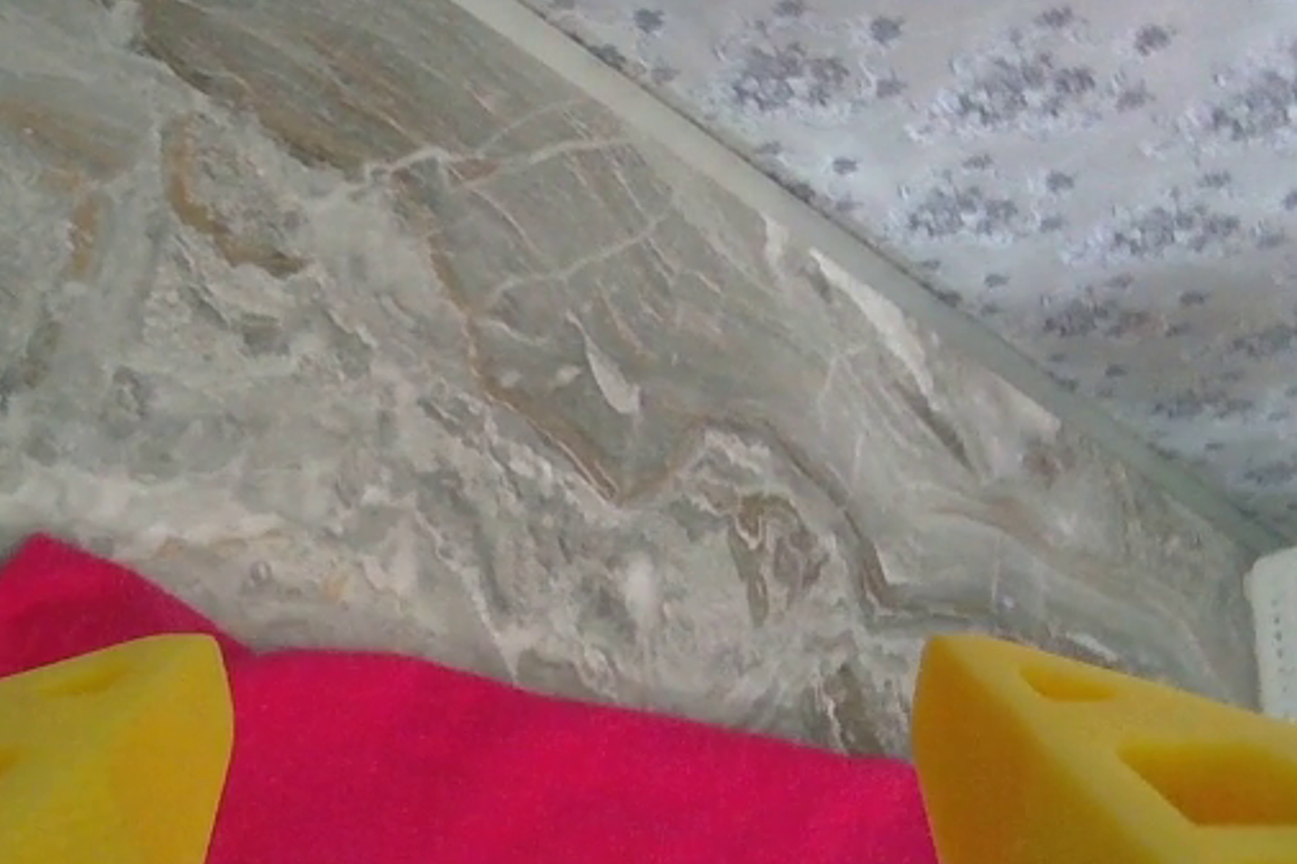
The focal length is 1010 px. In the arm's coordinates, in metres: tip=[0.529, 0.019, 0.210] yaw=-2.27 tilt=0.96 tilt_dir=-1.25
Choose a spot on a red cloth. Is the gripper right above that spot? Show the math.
Red cloth: pixel (403, 793)
Spot straight below the gripper: (99, 667)
Offset right in the picture ≈ 0.078 m
Offset up in the picture ≈ -0.031 m
Picture right, in the arm's axes = (cos(yaw), sin(yaw)) = (cos(-2.27), sin(-2.27)) = (-0.644, -0.765)
Picture up, in the arm's axes = (-sin(yaw), cos(yaw)) = (0.765, -0.644)
Move = offset right × picture right + offset up × picture up = 0.078 × (-0.644, -0.765) + (-0.031) × (0.765, -0.644) = (-0.074, -0.040) m
Goal = tip + move = (0.529, 0.019) + (-0.074, -0.040) = (0.455, -0.021) m
Length of the move = √((-0.074)² + (-0.040)²) = 0.084 m
Lined up (within 0.02 m)? 0.084 ≥ 0.02, so no
